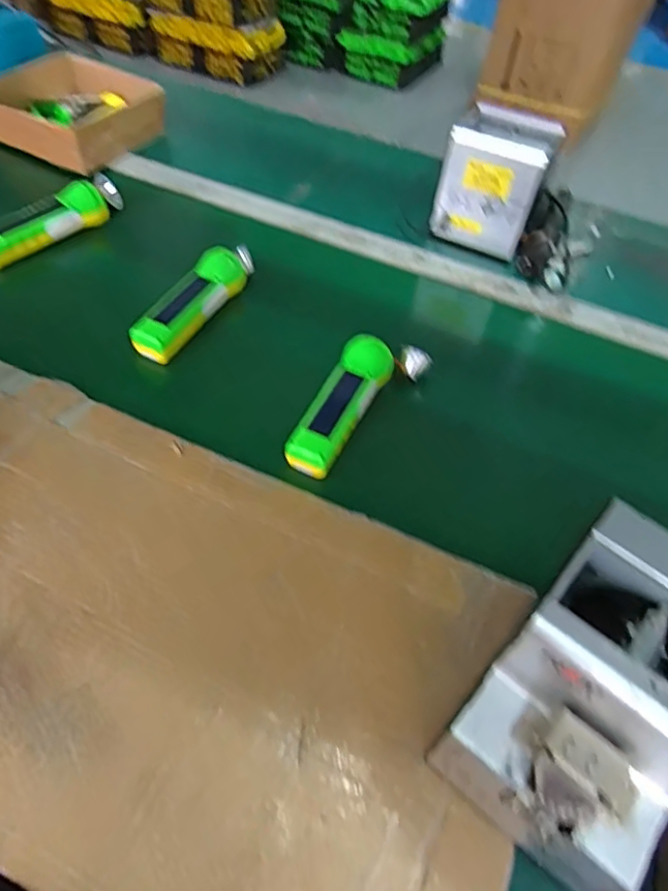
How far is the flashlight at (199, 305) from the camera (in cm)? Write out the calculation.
Edges: (138, 354), (246, 247)
True size ≈ 17.8 cm
Size in pixels = √((246 - 138)² + (354 - 247)²) = 152 px
Focal length ≈ 600 px
Depth = focal length × true size / size in pixels = 600 × 17.8 / 152 = 70.3 cm
